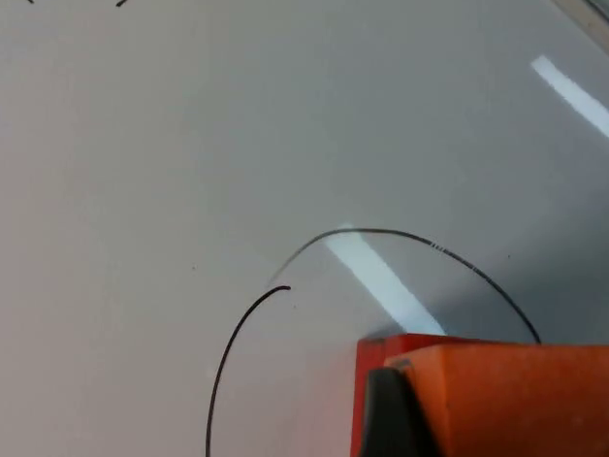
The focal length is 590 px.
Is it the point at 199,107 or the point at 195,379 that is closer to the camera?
the point at 195,379

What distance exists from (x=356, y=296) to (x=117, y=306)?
84 mm

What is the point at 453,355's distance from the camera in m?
0.095

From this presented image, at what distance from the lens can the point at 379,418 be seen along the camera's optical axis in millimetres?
91

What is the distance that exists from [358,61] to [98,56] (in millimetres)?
100

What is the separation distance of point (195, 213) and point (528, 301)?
12.8 cm

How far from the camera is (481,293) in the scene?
222 millimetres

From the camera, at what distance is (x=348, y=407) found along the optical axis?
20.6 centimetres

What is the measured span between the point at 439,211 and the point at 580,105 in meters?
0.079

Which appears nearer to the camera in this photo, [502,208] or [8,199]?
[8,199]

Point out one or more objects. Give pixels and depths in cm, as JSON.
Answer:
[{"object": "orange cube", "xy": [520, 399], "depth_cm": 9.1}]

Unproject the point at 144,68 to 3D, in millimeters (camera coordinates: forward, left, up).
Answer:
(229, 60, 61)

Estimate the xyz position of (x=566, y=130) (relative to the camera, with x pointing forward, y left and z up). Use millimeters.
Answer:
(245, -107, 40)

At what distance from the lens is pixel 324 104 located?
23.4 cm

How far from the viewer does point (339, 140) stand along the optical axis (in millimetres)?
231

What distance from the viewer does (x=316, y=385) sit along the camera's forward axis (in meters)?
0.206

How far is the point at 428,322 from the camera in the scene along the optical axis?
0.710 feet
